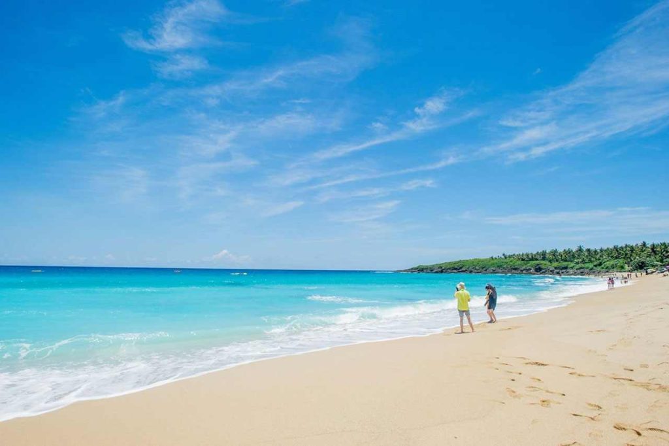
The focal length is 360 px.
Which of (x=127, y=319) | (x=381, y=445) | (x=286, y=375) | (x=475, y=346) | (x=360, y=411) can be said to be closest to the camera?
(x=381, y=445)

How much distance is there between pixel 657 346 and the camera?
25.9 ft

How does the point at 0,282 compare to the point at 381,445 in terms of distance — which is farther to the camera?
the point at 0,282

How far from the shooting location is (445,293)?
3816 centimetres

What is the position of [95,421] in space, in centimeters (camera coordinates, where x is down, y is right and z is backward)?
(275, -331, -502)

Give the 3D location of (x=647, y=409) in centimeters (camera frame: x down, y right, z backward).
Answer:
(236, 396, -457)

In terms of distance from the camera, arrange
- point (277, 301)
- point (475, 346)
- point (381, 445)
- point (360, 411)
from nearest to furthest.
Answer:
point (381, 445)
point (360, 411)
point (475, 346)
point (277, 301)

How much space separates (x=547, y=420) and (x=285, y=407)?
3.41 m

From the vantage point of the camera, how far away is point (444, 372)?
22.2 feet

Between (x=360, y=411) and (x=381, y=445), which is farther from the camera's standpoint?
(x=360, y=411)

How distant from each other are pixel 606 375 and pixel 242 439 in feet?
19.6

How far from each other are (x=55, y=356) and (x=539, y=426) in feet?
36.8

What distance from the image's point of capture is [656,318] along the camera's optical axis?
1258 centimetres

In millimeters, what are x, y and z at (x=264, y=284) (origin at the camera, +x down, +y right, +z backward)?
(9668, -11012, -57219)

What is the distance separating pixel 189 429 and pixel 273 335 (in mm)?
8458

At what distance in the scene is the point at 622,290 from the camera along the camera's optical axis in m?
35.7

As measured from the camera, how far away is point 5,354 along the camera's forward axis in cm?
956

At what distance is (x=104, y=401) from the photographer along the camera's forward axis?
5.88m

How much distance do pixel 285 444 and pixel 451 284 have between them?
6308 cm

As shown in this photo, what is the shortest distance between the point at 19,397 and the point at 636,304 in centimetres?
2558

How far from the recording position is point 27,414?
17.6 feet

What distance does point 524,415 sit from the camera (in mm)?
4562

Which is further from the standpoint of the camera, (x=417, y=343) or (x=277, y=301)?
(x=277, y=301)
